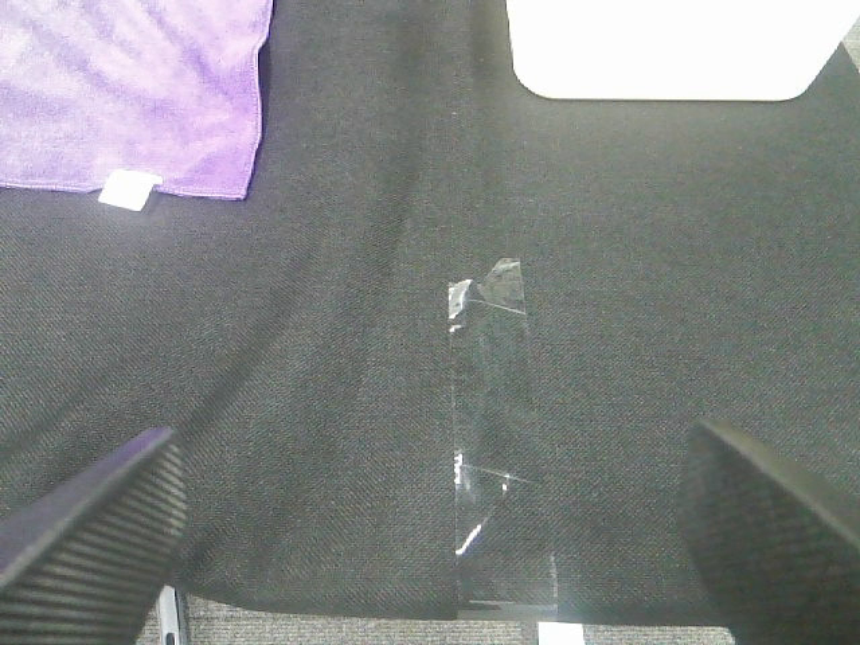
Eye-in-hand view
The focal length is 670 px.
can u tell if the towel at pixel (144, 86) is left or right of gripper Left.
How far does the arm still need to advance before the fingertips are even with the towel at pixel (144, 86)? 394 mm.
